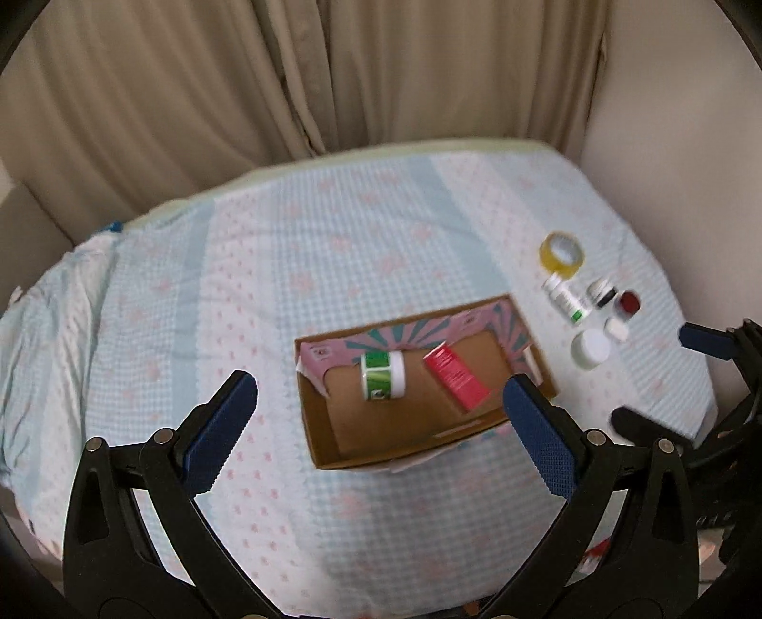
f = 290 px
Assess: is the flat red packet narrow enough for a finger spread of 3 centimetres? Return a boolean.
false

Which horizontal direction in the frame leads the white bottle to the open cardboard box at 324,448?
left

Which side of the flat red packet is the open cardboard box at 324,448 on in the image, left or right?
left

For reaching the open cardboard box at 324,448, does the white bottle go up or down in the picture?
down

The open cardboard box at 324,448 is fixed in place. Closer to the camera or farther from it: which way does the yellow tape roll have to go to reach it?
closer

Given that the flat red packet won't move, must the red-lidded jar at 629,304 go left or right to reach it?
left

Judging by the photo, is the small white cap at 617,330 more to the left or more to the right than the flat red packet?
right

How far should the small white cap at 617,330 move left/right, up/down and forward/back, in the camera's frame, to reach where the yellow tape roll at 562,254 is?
6.3 centimetres left; 15.1 centimetres up; 11.0 centimetres forward

